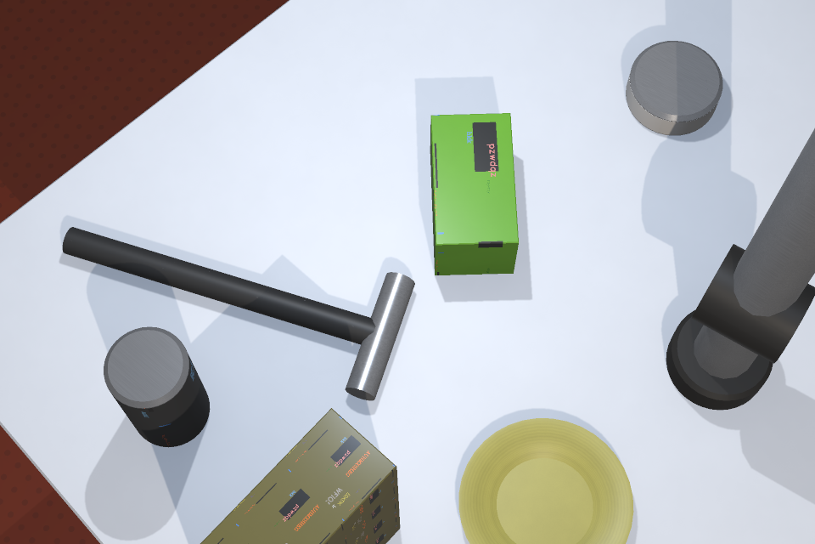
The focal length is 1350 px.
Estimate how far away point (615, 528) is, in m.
1.10
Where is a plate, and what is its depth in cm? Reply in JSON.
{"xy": [545, 488], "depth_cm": 111.9}
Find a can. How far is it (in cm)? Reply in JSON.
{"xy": [673, 87], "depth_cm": 122.7}
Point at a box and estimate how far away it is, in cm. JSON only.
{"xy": [473, 194], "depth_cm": 115.0}
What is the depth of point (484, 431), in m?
1.14
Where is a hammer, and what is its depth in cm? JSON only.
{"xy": [266, 301], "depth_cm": 116.1}
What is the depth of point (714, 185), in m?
1.23
